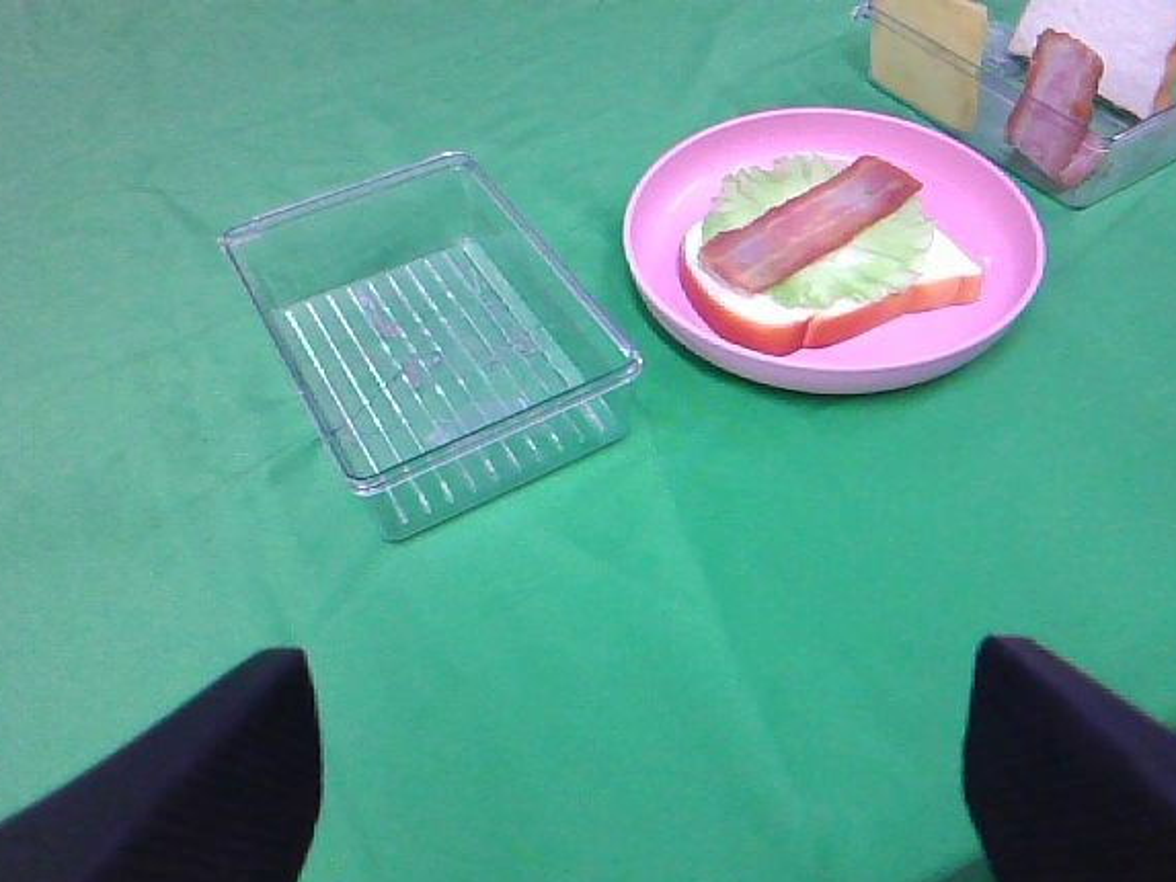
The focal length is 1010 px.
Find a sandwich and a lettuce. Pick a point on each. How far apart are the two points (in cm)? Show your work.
Sandwich: at (813, 251), depth: about 50.7 cm
Lettuce: at (877, 265), depth: about 50.2 cm
Offset across the image: about 3.2 cm
Depth offset = 50.7 - 50.2 = 0.5 cm
Total distance = sqrt(offset across the image^2 + depth offset^2) = sqrt(3.2^2 + 0.5^2) = 3.2 cm
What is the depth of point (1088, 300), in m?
0.521
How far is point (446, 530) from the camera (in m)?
0.438
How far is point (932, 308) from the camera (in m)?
0.511
